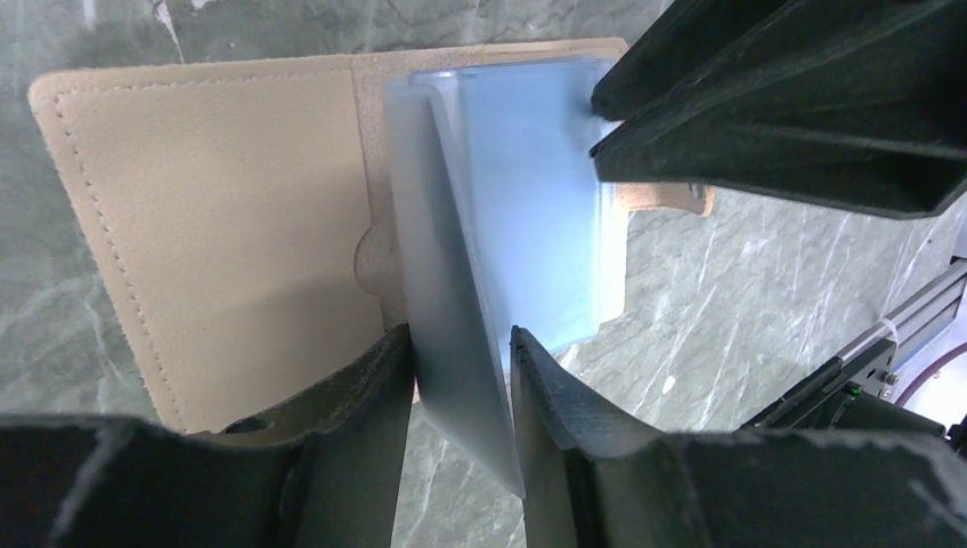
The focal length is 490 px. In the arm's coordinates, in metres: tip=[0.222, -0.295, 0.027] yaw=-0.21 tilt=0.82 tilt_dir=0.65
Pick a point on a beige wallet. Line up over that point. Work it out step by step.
Beige wallet: at (219, 156)
Going straight down, the gripper lands at: (437, 319)
Gap right in the image ≈ -0.058 m
Gap up in the image ≈ 0.053 m
Image right, in the arm's axes = (cos(yaw), sin(yaw)) = (cos(-0.21), sin(-0.21)) = (0.978, -0.208)
Image up, in the arm's axes = (-sin(yaw), cos(yaw)) = (0.208, 0.978)
Move = gap right × image right + gap up × image up = -0.058 × (0.978, -0.208) + 0.053 × (0.208, 0.978) = (-0.046, 0.064) m
Goal = tip + move = (0.222, -0.295) + (-0.046, 0.064) = (0.176, -0.231) m
Distance to move = √((-0.046)² + 0.064²) = 0.079 m
Lined up before the move (within 0.02 m)? 0.079 ≥ 0.02, so no
